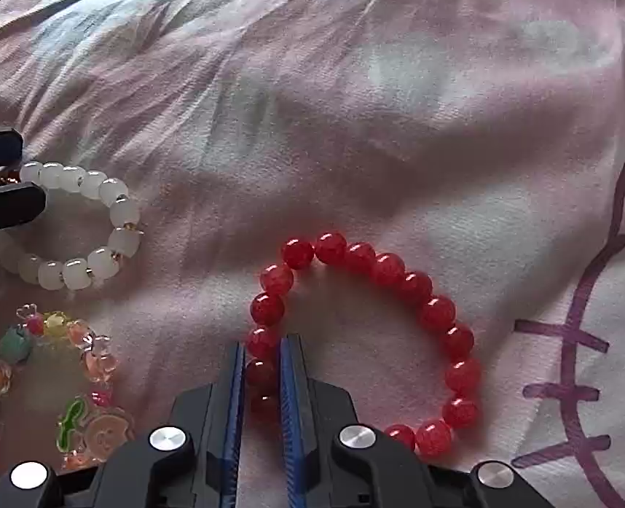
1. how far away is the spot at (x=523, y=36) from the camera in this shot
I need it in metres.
0.154
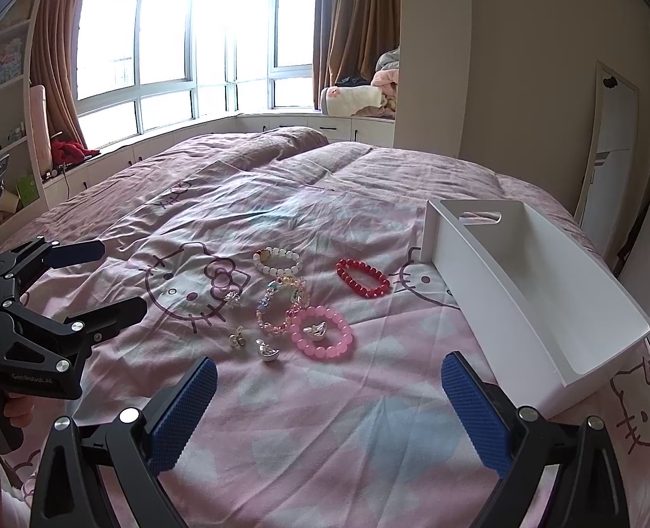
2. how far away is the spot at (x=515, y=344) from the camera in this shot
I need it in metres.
0.192
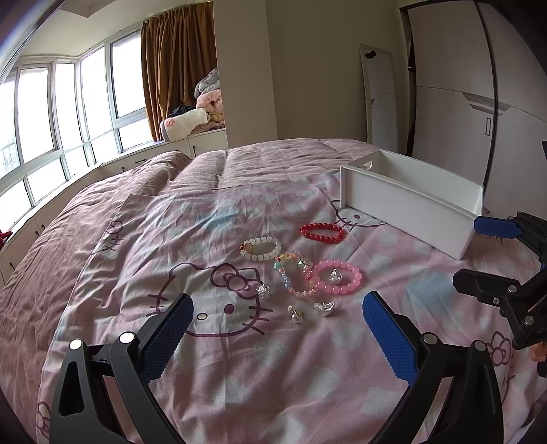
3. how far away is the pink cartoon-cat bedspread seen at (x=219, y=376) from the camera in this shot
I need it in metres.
0.178
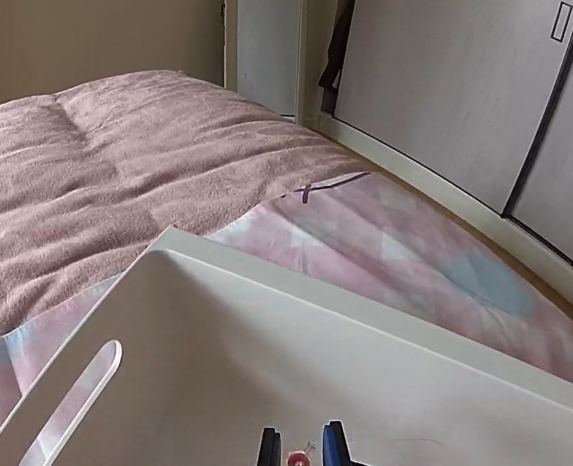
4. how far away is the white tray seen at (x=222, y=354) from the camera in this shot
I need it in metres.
0.216
